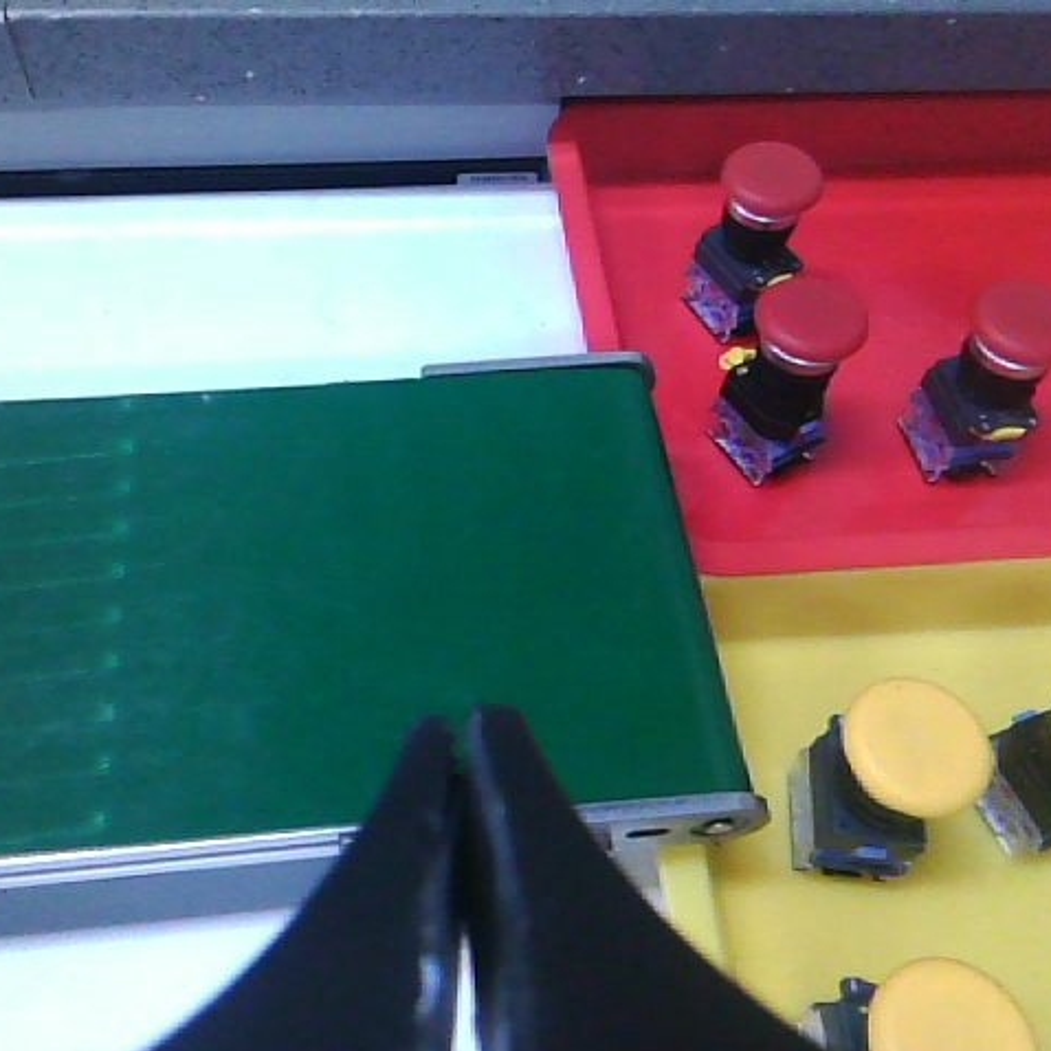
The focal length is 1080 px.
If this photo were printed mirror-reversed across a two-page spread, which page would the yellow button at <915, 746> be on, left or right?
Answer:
left
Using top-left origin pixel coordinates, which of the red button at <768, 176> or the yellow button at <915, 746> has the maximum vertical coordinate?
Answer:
the yellow button
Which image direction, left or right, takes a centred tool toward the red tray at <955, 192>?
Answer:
right
